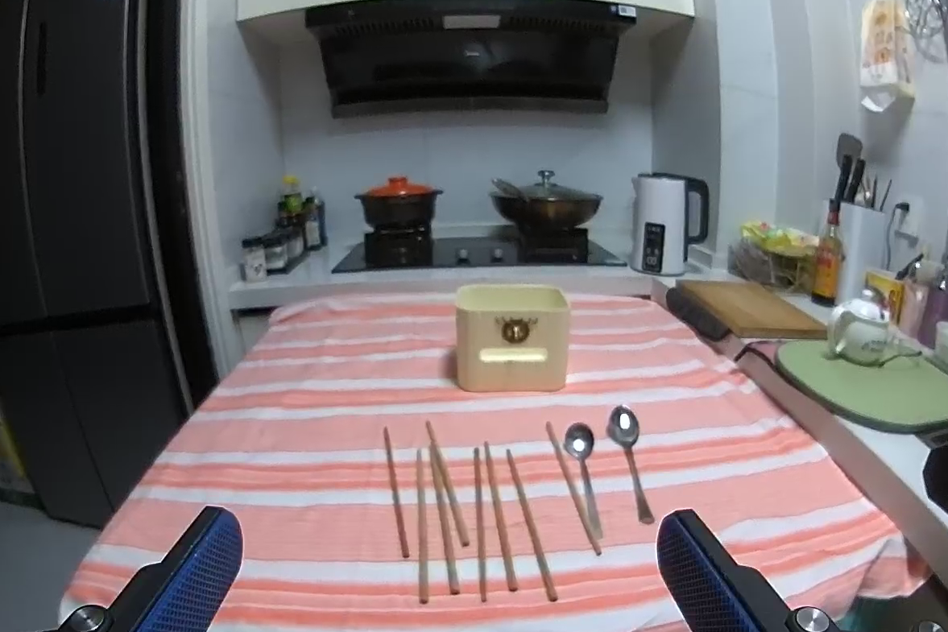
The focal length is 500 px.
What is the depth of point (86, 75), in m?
0.831
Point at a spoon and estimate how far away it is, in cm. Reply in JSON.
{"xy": [623, 424], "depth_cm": 58.9}
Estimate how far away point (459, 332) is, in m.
0.703
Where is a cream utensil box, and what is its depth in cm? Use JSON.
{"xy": [511, 330], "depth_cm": 68.4}
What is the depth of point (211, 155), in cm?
100.8
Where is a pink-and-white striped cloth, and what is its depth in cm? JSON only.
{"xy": [323, 617], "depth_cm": 35.8}
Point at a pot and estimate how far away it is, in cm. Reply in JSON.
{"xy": [399, 203], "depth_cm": 128.7}
